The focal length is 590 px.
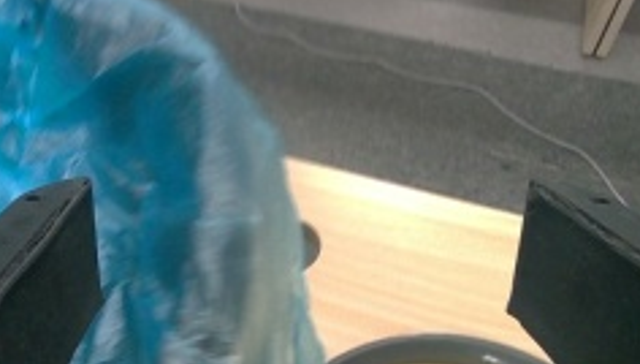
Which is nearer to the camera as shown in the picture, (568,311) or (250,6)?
(568,311)

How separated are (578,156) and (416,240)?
1048mm

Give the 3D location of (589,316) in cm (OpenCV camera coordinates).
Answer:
(3.7, 1.9, 8.7)

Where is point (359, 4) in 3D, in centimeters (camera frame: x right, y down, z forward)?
(10.9, -51.4, 172.0)

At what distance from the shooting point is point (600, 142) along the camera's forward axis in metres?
1.401

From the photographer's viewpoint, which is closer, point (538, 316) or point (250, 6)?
point (538, 316)

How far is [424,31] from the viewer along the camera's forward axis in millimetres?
1647

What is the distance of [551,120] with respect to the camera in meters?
1.442

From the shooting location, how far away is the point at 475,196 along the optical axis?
128.9 centimetres

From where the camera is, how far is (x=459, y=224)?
1.536 ft

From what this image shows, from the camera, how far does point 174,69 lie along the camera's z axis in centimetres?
16.5

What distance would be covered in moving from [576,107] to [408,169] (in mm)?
466

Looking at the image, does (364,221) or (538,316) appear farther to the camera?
(364,221)

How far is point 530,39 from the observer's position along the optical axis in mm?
1642

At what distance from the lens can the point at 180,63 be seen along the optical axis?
164 millimetres

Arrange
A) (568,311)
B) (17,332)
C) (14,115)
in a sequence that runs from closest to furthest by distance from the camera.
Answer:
(17,332)
(568,311)
(14,115)

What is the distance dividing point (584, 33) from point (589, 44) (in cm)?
5.1

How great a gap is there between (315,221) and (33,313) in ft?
1.295

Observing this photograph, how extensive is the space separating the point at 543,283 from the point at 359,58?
1.508m

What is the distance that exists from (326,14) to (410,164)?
583 mm

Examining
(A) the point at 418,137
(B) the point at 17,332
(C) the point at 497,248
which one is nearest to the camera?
(B) the point at 17,332

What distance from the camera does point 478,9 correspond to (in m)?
1.721

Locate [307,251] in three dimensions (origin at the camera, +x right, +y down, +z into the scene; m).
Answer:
(-0.011, 0.052, 0.448)
